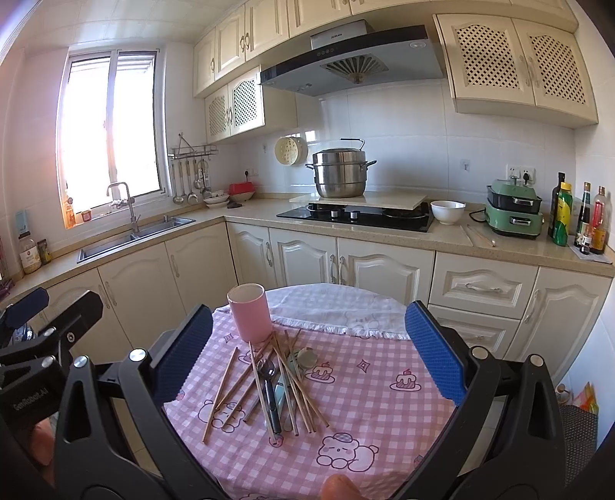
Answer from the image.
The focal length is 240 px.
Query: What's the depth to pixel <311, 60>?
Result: 84.9 cm
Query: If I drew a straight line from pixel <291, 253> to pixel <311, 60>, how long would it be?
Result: 93.0 cm
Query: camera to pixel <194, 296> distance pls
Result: 131.8 cm
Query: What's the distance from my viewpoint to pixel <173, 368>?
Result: 6.9 cm
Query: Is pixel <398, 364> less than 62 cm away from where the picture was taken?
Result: yes
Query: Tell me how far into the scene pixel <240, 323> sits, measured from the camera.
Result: 46.3 cm
